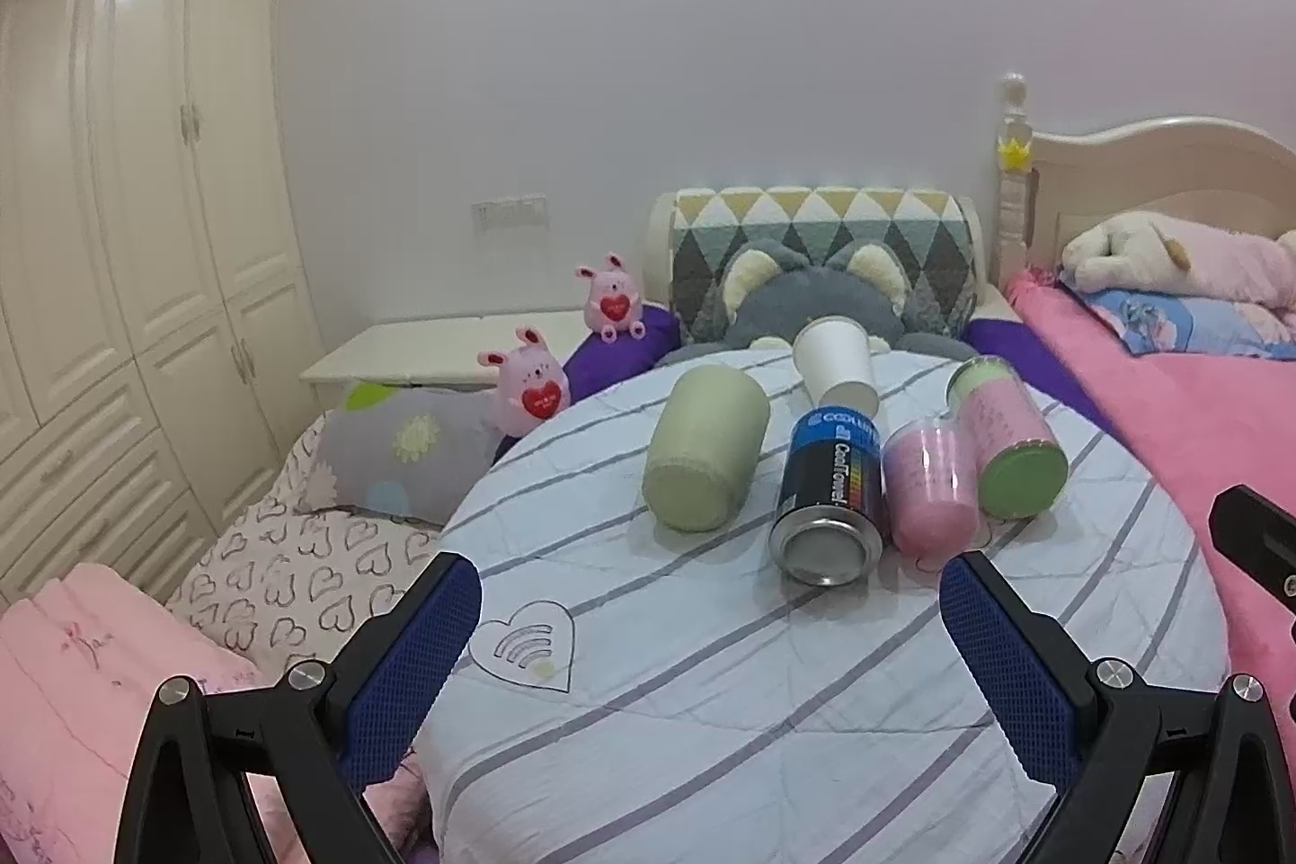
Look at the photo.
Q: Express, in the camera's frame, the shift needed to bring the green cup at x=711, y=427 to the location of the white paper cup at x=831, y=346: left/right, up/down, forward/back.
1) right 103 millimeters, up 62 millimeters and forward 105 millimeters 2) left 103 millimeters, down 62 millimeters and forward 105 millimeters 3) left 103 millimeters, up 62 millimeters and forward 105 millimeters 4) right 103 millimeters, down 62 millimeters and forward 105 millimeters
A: 1
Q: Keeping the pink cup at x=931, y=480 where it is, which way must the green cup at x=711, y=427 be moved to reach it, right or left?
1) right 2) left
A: 1
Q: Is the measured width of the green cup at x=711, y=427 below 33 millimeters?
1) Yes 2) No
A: 2
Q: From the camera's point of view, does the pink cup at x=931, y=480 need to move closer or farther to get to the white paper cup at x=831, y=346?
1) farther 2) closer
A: 1
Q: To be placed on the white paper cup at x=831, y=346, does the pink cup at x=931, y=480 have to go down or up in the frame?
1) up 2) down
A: 1
